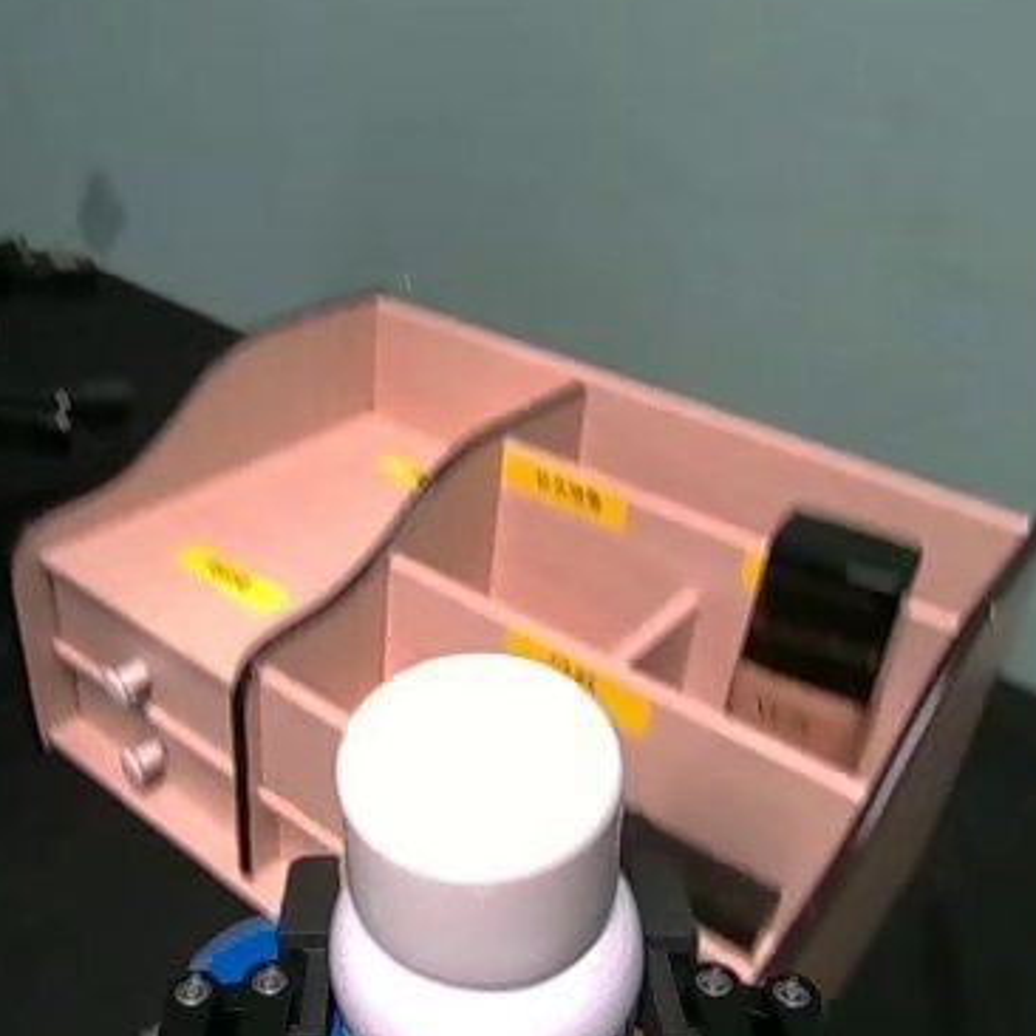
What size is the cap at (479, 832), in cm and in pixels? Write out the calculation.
Real size ≈ 3.9 cm
Edge pixels: (479, 655), (479, 986)
Size in the image = 986 − 655 = 331 px
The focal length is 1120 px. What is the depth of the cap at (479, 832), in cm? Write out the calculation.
Depth = focal length × real size ÷ size in the image = 1120 × 3.9 ÷ 331 = 13.2 cm
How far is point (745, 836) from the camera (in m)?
0.302
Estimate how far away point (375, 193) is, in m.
0.684
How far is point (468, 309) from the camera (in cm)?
66.4
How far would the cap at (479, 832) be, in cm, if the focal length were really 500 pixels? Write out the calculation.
Depth = focal length × real size ÷ size in the image = 500 × 3.9 ÷ 331 = 5.9 cm
